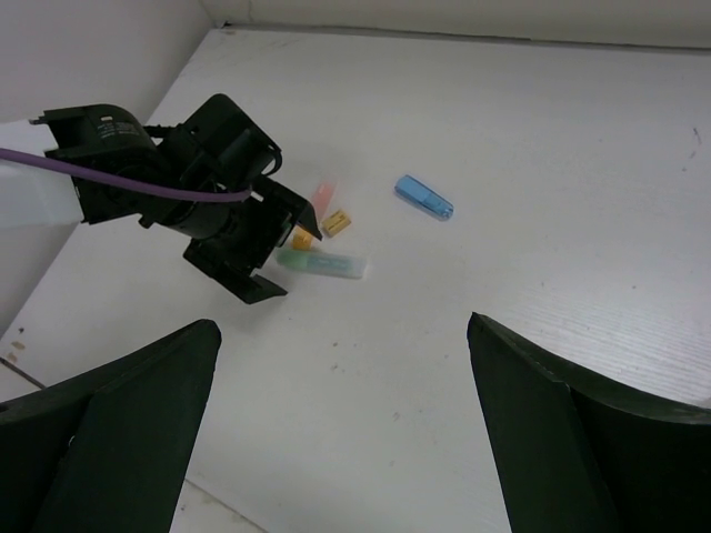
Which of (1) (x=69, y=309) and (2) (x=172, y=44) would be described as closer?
(1) (x=69, y=309)

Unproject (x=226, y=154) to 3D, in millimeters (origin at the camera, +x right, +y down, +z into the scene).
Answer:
(-105, -92, 350)

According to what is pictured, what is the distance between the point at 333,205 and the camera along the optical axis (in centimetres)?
59.6

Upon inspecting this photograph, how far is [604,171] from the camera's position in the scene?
504 millimetres

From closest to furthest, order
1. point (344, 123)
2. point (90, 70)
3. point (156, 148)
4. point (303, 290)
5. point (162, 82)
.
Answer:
1. point (156, 148)
2. point (303, 290)
3. point (344, 123)
4. point (90, 70)
5. point (162, 82)

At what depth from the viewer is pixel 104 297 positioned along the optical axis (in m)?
0.650

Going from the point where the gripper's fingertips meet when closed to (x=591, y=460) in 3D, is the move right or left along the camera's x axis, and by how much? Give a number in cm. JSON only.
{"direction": "right", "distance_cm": 4.4}

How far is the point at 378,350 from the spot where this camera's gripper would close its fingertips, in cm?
35.5

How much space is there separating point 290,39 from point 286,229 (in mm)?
494

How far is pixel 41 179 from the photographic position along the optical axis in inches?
10.85

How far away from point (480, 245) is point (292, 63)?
476 mm

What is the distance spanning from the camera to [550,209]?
0.505 meters

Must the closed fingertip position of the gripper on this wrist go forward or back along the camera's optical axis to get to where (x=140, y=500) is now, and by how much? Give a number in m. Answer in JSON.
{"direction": "back", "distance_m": 0.053}

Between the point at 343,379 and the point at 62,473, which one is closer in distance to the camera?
the point at 62,473

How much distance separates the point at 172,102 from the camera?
80.2 cm

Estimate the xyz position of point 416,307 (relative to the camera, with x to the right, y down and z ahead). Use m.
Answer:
(0.067, 0.043, 0.503)

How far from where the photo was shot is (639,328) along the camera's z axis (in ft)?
1.403

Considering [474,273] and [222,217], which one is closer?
[222,217]

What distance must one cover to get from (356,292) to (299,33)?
52.1cm

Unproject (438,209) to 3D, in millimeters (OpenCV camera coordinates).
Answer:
(98, -74, 535)

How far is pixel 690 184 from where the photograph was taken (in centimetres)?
47.0

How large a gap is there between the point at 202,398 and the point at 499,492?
1.200 ft

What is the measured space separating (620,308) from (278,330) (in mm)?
379

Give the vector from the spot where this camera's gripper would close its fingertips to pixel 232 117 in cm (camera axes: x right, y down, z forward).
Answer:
(-9.5, -14.2, 20.3)

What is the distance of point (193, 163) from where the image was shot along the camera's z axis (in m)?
0.338

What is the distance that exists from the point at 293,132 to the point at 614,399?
2.165 feet

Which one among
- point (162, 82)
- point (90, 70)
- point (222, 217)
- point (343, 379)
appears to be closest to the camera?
point (222, 217)
